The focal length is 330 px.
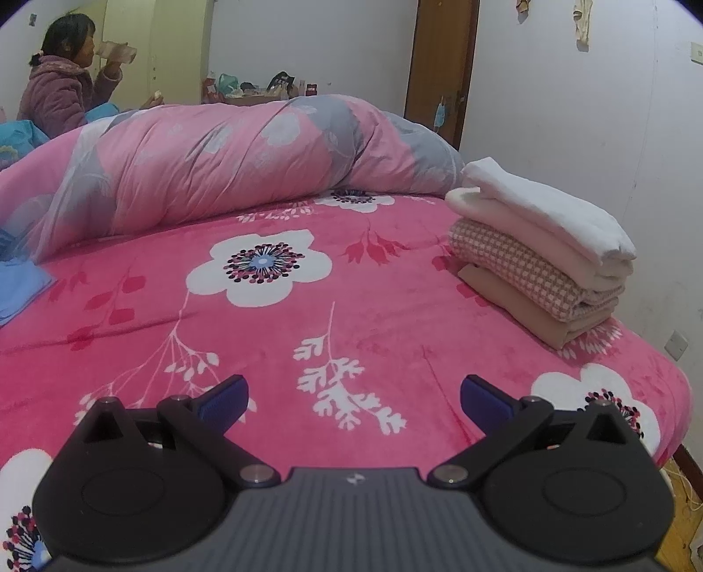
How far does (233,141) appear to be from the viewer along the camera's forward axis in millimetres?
620

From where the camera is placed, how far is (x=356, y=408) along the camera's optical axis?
31.1 cm

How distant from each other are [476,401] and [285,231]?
570 mm

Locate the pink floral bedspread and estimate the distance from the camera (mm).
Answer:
[307,317], 431 mm

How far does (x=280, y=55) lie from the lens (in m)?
1.886

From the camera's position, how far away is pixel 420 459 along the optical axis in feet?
0.878

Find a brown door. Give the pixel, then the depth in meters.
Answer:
[441, 66], 1.780 meters

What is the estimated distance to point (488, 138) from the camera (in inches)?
64.18

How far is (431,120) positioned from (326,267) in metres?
2.035

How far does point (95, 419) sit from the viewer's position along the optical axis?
67 mm

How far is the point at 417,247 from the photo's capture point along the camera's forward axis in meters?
0.644

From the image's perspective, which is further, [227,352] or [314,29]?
[314,29]

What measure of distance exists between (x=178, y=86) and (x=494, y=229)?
2.077m

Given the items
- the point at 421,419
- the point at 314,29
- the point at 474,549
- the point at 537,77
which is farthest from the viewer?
the point at 314,29

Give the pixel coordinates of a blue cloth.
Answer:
[17, 286]

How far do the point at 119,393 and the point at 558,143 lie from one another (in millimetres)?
1720

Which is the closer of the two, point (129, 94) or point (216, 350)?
point (216, 350)

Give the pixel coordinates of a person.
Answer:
[66,88]

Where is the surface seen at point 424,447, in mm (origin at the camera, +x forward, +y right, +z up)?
(278, 64, -134)

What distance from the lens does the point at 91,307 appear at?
39.4 centimetres

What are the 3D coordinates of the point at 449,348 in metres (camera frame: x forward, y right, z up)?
(0.402, 0.119, -0.058)
